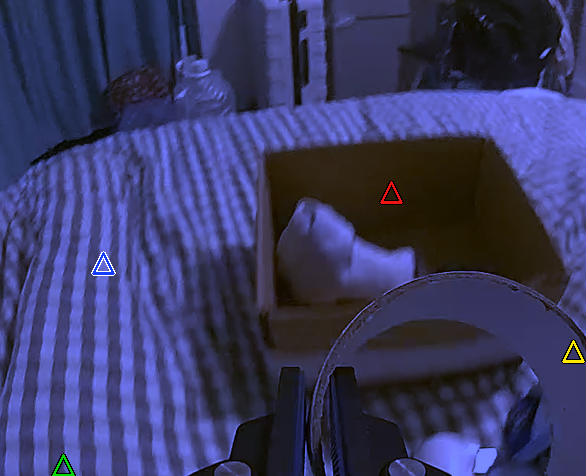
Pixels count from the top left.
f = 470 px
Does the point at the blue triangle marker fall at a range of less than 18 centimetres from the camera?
no

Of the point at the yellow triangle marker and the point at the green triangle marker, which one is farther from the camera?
the point at the green triangle marker

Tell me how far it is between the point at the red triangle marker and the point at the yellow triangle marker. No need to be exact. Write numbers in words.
thirty-four centimetres

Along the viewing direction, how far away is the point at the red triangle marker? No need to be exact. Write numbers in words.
forty-four centimetres

